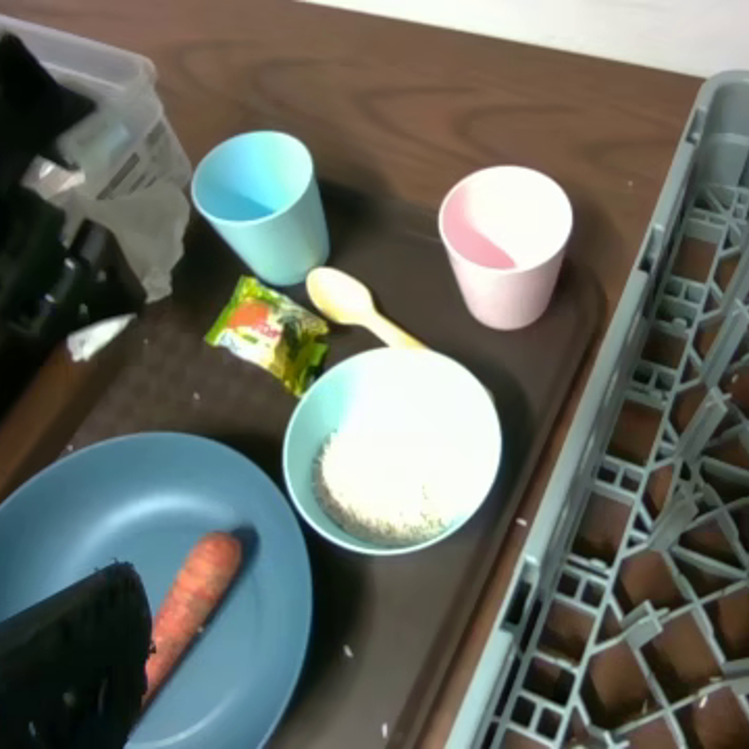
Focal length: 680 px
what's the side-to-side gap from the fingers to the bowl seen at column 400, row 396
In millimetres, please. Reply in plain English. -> I'd say 41 mm left.
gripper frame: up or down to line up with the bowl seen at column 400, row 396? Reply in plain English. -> Move down.
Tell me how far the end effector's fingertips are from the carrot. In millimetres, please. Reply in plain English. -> 315 mm away.
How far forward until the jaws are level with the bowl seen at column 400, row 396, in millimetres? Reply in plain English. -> Still 295 mm.
